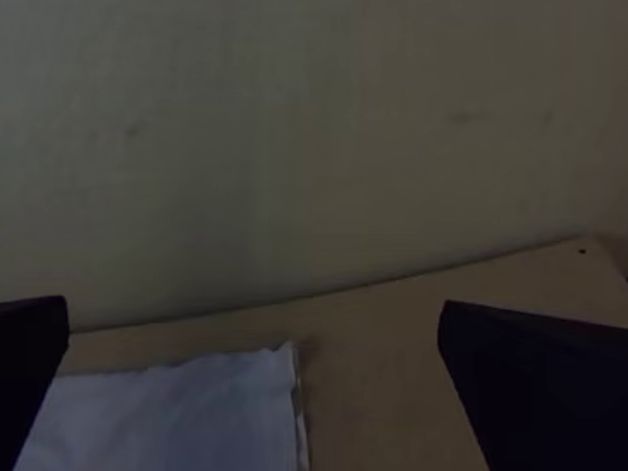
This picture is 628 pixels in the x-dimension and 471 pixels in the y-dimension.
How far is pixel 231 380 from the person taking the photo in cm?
46.5

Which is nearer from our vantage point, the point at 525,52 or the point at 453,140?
the point at 525,52

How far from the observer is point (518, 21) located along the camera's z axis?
1.365ft

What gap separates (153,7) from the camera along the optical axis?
0.387m

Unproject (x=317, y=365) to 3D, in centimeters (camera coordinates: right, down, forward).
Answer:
(0.4, 10.5, 46.9)

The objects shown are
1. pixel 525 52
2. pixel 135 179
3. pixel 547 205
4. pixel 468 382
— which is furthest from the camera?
pixel 547 205

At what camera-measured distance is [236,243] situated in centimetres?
51.1

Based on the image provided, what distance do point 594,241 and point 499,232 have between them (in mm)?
97

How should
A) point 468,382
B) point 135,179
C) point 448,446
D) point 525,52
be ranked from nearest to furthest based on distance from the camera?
point 468,382, point 448,446, point 525,52, point 135,179

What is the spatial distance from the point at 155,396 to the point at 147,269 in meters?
0.120

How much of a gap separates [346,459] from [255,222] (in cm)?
21.2

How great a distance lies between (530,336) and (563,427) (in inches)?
0.57

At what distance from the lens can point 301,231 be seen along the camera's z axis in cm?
50.8

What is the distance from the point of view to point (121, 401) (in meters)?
0.460

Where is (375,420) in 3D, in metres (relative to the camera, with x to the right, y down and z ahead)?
(0.047, 0.136, 0.418)

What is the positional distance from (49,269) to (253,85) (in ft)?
0.862

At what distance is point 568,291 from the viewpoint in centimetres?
47.9

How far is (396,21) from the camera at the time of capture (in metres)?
0.409

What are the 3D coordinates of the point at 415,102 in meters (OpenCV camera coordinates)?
(0.080, -0.102, 0.449)

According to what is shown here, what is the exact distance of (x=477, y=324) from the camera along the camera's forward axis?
3.78 inches

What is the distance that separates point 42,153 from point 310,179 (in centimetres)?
22.3

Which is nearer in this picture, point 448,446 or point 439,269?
point 448,446

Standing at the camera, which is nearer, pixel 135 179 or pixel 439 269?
pixel 135 179
